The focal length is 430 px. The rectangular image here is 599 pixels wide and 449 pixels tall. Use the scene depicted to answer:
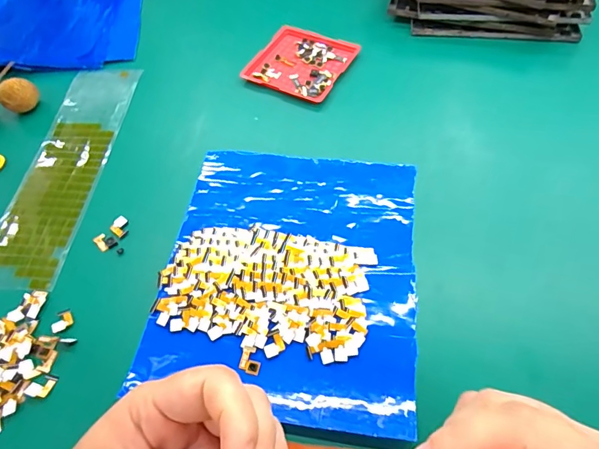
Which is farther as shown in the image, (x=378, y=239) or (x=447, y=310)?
(x=378, y=239)

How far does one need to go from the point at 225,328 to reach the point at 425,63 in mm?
350

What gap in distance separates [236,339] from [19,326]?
164 millimetres

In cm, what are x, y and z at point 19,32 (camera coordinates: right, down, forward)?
(-33.9, -23.2, 51.6)

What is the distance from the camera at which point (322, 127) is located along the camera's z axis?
0.426 metres

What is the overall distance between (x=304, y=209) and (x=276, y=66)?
0.196 meters

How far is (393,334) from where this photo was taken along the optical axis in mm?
309

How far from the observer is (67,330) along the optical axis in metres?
0.319

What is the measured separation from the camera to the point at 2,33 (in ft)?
1.679

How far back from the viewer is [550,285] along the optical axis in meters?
0.325

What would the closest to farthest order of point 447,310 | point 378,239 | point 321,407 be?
point 321,407
point 447,310
point 378,239

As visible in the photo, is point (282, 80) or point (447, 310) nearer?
point (447, 310)

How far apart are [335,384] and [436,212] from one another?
0.164m

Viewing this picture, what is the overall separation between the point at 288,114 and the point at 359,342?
0.800ft

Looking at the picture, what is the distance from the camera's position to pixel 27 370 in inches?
11.85

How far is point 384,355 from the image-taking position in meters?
0.301

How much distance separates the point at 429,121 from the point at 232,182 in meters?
0.198

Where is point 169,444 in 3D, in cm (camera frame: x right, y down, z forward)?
(-5.1, 8.6, 16.7)

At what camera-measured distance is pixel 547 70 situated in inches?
18.09

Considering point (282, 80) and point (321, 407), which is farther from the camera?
point (282, 80)

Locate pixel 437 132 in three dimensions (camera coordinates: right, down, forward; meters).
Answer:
(0.131, -0.087, 0.412)

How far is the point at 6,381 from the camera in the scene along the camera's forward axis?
296 millimetres

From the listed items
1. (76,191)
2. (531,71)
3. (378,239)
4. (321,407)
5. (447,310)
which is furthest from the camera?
(531,71)
